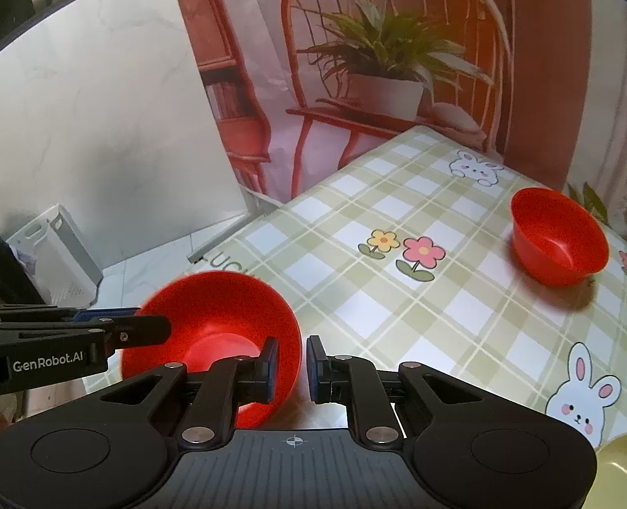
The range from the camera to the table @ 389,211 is 34 centimeters.
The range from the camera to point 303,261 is 30 centimeters.
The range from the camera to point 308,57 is 52 centimeters.
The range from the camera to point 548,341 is 21 centimeters.
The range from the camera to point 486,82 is 36 centimeters.
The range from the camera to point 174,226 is 114 centimeters.
